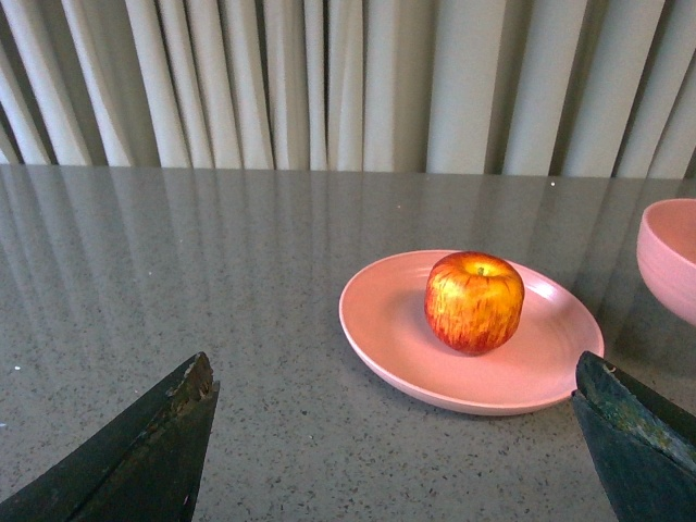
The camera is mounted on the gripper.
Sideways, where's the apple compared to the fingertips? Answer in a sentence.
I'd say 7.7 centimetres to the right.

Please report the distance between the fingertips and the plate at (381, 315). Answer in a sentence.
I estimate 26.0 centimetres.

How far in front of the tool tip does the apple sit along the tool axis, ignoring sideways offset? Tell me briefly.
Around 16.1 centimetres forward.

